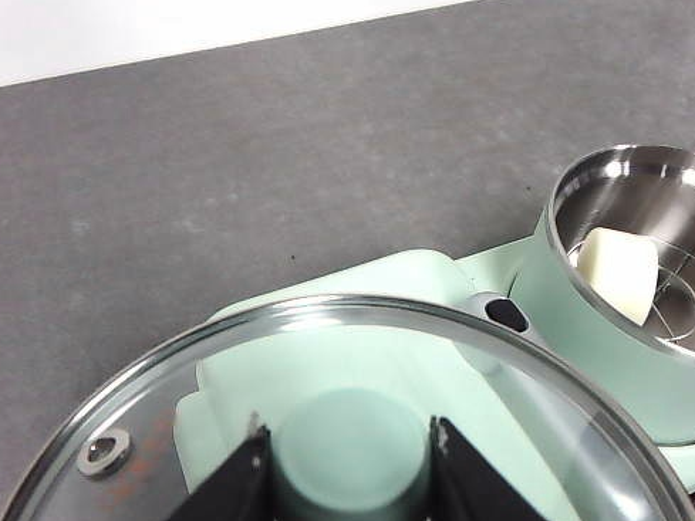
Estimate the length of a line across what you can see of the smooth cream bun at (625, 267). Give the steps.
Real size ≈ 4.5 cm
Edge pixels: (585, 238), (655, 290)
Size in pixels = √((655 − 585)² + (290 − 238)²) = 87 px
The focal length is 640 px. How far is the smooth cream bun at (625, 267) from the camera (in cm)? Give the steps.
Distance from the camera = focal length × real size ÷ size in pixels = 640 × 4.5 ÷ 87 = 33.1 cm
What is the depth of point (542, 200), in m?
0.56
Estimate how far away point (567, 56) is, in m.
0.71
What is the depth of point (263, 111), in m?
0.60
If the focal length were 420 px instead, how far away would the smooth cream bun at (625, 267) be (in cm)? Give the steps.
Distance from the camera = focal length × real size ÷ size in pixels = 420 × 4.5 ÷ 87 = 21.7 cm
